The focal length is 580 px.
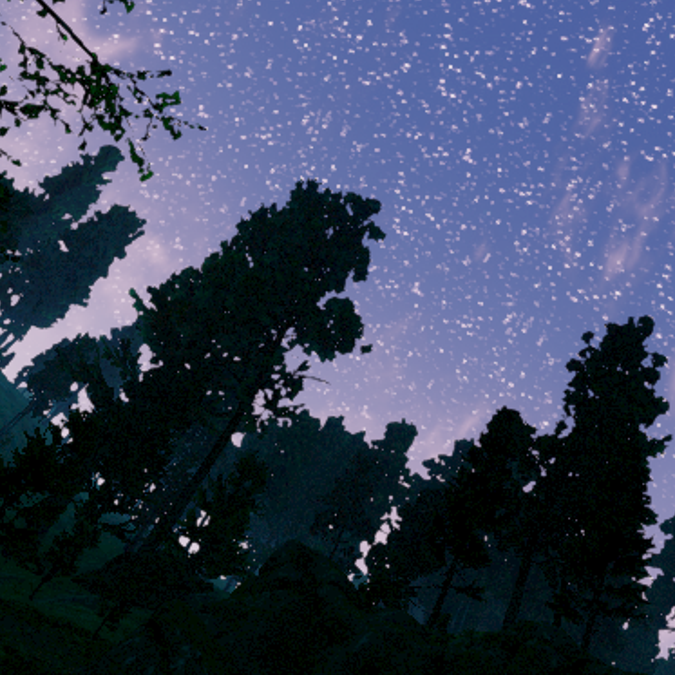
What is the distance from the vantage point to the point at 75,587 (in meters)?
56.0

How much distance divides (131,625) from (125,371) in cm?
4070

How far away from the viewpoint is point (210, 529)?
50.2 m

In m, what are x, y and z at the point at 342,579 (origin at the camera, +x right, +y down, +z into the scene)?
(0.18, 14.16, 34.17)

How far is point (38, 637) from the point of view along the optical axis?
1141 inches

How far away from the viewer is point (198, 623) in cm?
2027

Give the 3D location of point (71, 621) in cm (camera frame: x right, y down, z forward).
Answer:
(-1576, 1667, 3374)

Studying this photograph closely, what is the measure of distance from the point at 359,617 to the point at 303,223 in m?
54.2

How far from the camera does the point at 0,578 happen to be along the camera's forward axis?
47.7 metres

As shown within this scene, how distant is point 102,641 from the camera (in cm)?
3268

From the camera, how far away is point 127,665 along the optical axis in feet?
56.5

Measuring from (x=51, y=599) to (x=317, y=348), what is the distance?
1587 inches

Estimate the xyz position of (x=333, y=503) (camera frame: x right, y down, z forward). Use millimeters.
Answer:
(-787, 22293, 78192)

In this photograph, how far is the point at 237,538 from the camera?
54978mm

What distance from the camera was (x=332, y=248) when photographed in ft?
251

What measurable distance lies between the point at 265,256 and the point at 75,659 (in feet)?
178
